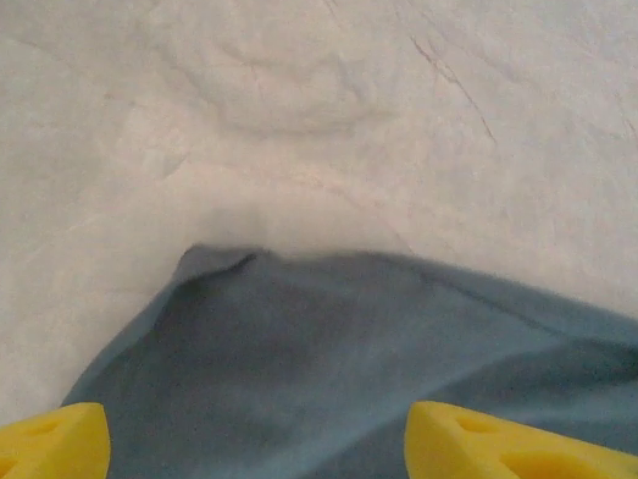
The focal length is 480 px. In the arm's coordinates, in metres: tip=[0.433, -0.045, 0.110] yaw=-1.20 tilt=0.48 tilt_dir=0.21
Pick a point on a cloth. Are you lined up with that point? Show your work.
Cloth: pixel (258, 391)
Going straight down, the gripper lands at: (235, 347)
Offset right in the image: about 0.009 m
Offset up in the image: about -0.016 m
Image right, in the arm's axes = (cos(yaw), sin(yaw)) = (cos(-1.20), sin(-1.20)) = (0.362, -0.932)
Image up, in the arm's axes = (-sin(yaw), cos(yaw)) = (0.932, 0.362)
Move = offset right * image right + offset up * image up = 0.009 * (0.362, -0.932) + (-0.016) * (0.932, 0.362) = (-0.012, -0.014) m
Target = tip + move = (0.433, -0.045) + (-0.012, -0.014) = (0.421, -0.059) m
Distance to move = sqrt((-0.012)^2 + (-0.014)^2) = 0.018 m
Lined up (within 0.02 m)? 0.018 < 0.02, so yes
